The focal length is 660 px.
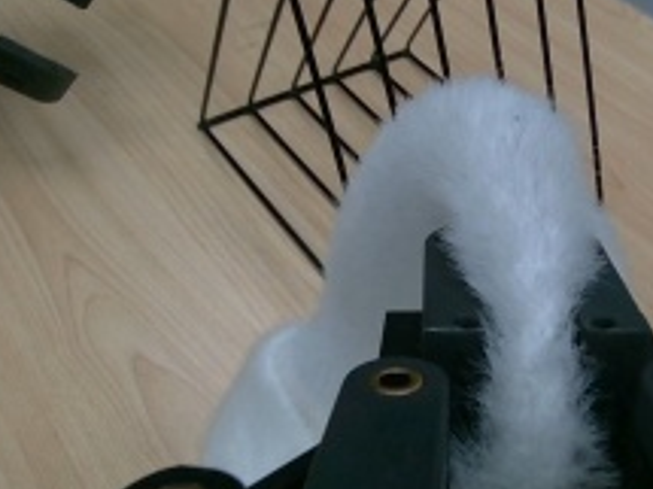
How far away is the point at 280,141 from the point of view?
1.334 feet

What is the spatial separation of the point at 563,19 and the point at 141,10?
12.62 inches

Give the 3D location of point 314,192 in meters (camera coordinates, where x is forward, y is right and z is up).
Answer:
(0.384, -0.005, 0.030)

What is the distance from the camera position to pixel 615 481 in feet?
0.25

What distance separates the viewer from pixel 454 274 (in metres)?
0.10

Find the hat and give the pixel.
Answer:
(499, 220)

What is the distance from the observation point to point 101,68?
1.505ft

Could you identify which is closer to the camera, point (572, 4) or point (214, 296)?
point (214, 296)

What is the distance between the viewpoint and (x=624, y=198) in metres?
0.38

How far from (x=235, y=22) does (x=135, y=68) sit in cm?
8.2

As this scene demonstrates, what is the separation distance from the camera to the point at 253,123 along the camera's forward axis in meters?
0.42

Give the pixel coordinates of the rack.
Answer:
(402, 37)

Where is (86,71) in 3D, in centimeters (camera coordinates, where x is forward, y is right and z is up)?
(45.7, -15.0, 11.2)

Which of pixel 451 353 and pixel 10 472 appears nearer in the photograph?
pixel 451 353

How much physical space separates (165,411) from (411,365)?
0.812 ft

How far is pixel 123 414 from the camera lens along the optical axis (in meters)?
0.30

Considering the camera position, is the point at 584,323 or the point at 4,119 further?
the point at 4,119

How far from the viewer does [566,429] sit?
78mm

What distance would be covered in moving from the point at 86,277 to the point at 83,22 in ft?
0.75
